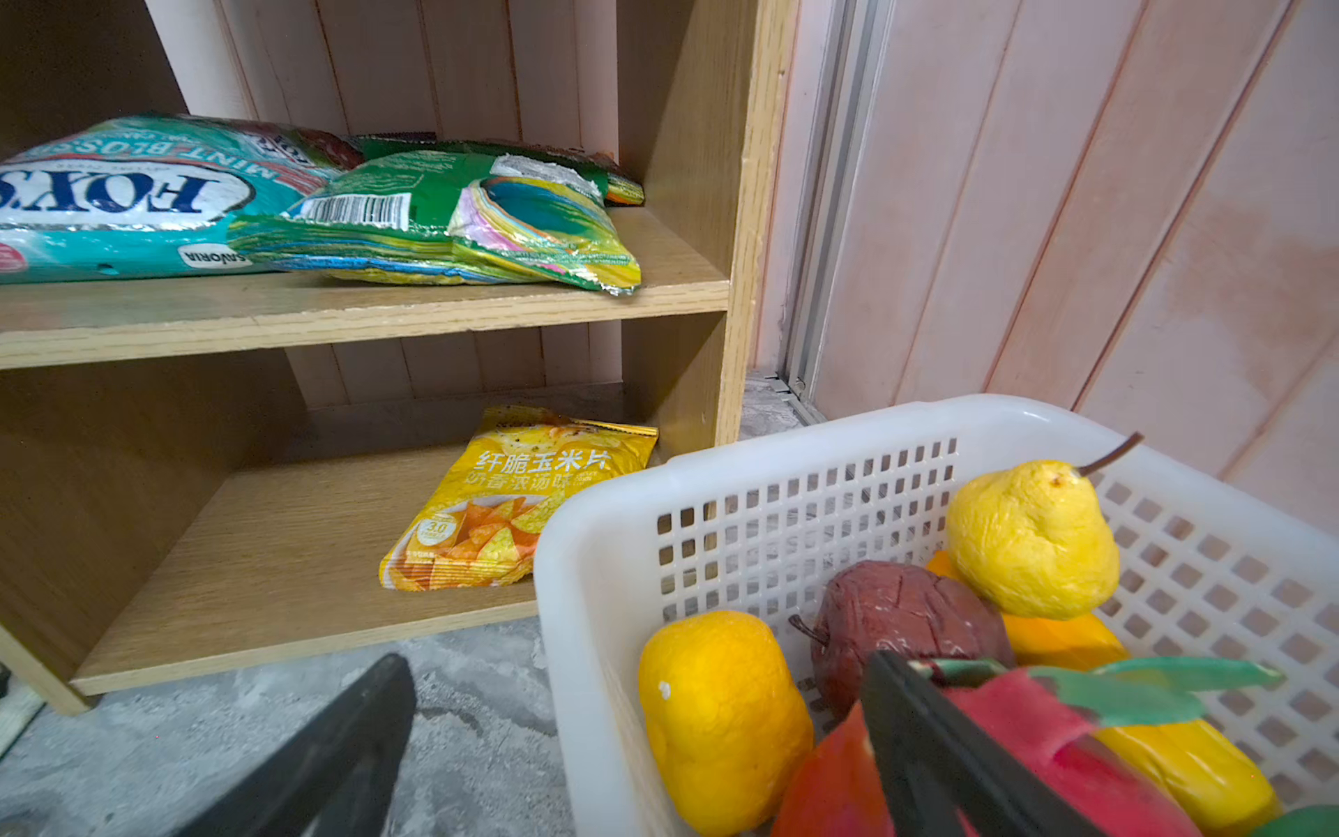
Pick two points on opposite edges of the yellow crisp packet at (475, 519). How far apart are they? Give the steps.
Actual size ~ 14.3 cm
Endpoints: (400, 589), (584, 420)
Size in pixels = sqrt((584 - 400)**2 + (589 - 420)**2) = 250 px
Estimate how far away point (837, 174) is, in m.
0.440
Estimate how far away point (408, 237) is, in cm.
15.9
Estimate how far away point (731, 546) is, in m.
0.208
